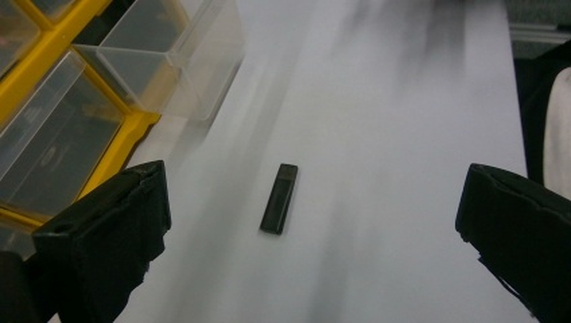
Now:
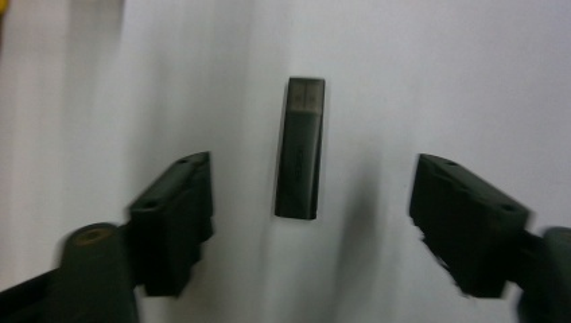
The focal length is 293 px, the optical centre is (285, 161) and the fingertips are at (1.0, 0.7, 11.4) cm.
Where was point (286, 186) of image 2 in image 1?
[268, 212]
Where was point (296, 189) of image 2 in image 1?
[273, 214]
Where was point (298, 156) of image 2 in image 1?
[277, 199]
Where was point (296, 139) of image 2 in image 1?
[279, 191]
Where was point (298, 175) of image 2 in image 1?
[275, 207]
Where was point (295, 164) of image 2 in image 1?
[275, 202]
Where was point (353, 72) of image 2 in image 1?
[313, 165]
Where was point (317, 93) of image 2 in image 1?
[293, 171]
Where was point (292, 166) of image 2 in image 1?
[274, 202]
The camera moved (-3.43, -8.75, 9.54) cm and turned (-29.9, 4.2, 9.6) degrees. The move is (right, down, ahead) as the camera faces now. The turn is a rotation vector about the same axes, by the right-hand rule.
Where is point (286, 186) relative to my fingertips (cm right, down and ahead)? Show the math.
Same point in image 1: (268, 212)
Lens distortion: small
Corrected for the turn = (268, 212) rotated by (29.9, -4.2, -9.6) degrees = (240, 59)
Shift in y = 59 - 186 = -127 px
Pixels from centre = 59 - 161 = -102 px
Depth = (focal length * move down - pixels from centre * move ahead) / shift = (293 * (-8.75) - (-102) * 9.54) / (-127) = (-2563.75 - (-973.08)) / (-127) = -1590.67 / (-127) = 12.5 cm
Right of the camera = (x - centre x) * depth / focal length = (286 - 285) * 12.5 / 293 = 0.0 cm
Down from the camera = (y - centre y) * depth / focal length = (186 - 161) * 12.5 / 293 = 1.1 cm
From the fingertips = (right, down, depth) - fingertips = (0.0, 1.1, 12.5) - (1.0, 0.7, 11.4) = (-1.0, 0.4, 1.1) cm
Is that point where the fingertips would close? maybe
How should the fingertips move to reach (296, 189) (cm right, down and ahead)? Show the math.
Same point in image 1: (273, 214)
Lens distortion: small
Corrected for the turn = (273, 214) rotated by (29.9, -4.2, -9.6) degrees = (246, 60)
Shift in y = 60 - 189 = -129 px
Pixels from centre = 60 - 161 = -101 px
Depth = (focal length * move down - pixels from centre * move ahead) / shift = (293 * (-8.75) - (-101) * 9.54) / (-129) = (-2563.75 - (-963.54)) / (-129) = -1600.21 / (-129) = 12.4 cm
Right of the camera = (x - centre x) * depth / focal length = (296 - 285) * 12.4 / 293 = 0.5 cm
Down from the camera = (y - centre y) * depth / focal length = (189 - 161) * 12.4 / 293 = 1.2 cm
From the fingertips = (right, down, depth) - fingertips = (0.5, 1.2, 12.4) - (1.0, 0.7, 11.4) = (-0.5, 0.5, 1.0) cm
Is that point where the fingertips would close? maybe
